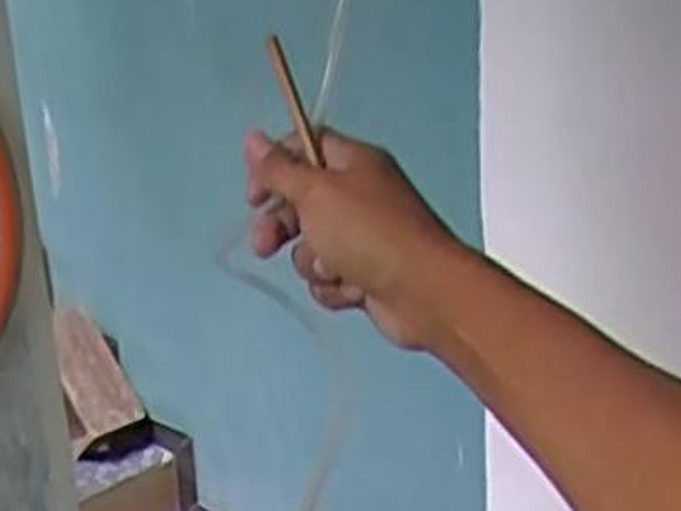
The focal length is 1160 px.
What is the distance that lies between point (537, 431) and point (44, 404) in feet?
3.096

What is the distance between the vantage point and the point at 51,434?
136.1 centimetres

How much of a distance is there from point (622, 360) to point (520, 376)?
44 mm

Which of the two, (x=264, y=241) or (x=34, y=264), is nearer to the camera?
(x=264, y=241)

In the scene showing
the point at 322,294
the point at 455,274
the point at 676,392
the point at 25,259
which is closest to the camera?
the point at 676,392

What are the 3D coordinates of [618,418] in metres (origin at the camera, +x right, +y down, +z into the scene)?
(0.113, 0.066, 0.468)

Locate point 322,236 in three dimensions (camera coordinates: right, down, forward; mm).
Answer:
(-9, -10, 574)

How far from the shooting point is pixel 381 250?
1.774ft

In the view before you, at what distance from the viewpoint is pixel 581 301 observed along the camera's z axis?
6.717 ft

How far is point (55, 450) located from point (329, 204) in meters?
0.916

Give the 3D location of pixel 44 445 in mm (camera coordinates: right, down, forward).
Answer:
(-343, 220, 1346)

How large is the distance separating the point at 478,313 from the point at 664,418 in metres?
0.093

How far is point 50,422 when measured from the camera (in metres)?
1.358

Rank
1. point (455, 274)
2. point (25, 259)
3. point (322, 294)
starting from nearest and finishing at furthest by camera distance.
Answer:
point (455, 274)
point (322, 294)
point (25, 259)

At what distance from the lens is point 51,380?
1.348m

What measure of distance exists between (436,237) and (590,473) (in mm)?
132

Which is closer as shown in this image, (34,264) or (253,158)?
(253,158)

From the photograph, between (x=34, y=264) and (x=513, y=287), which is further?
(x=34, y=264)

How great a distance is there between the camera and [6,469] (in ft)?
4.297

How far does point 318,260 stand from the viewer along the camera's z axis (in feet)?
1.918

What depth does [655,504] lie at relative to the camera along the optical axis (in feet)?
1.472

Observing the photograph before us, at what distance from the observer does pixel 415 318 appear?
1.773ft

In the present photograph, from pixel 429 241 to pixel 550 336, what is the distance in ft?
0.243
